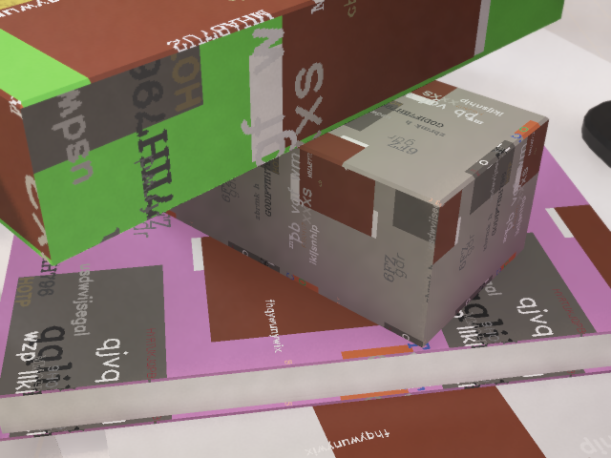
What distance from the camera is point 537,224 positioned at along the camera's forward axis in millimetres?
266

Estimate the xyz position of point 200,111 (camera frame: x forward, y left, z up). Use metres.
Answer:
(0.184, 0.023, 0.025)

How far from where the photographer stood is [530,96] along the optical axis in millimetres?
398

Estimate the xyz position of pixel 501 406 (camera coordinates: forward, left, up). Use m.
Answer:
(0.226, -0.052, -0.047)

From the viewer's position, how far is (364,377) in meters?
0.224

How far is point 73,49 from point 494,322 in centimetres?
12.8

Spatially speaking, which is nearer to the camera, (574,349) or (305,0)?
(305,0)

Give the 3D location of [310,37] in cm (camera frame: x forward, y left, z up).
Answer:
(19.9, -0.1, 4.5)

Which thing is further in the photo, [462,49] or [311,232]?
[462,49]

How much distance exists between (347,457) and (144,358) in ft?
0.186

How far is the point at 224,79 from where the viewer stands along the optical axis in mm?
185

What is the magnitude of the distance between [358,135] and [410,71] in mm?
28

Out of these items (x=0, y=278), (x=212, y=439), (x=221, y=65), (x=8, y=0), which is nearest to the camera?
(x=221, y=65)

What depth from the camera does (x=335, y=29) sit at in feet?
0.669

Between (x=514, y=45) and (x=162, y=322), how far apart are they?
290mm

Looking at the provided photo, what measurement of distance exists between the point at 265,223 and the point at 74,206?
76 mm

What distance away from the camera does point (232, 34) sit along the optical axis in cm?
18.1

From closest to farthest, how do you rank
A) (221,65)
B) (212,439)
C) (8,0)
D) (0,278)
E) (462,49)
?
(221,65) → (212,439) → (462,49) → (0,278) → (8,0)

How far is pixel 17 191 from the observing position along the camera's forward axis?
0.169 metres

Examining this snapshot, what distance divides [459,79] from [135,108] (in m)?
0.269

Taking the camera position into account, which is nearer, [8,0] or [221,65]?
[221,65]

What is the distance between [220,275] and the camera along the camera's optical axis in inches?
9.61

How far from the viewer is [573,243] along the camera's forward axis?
0.258 m
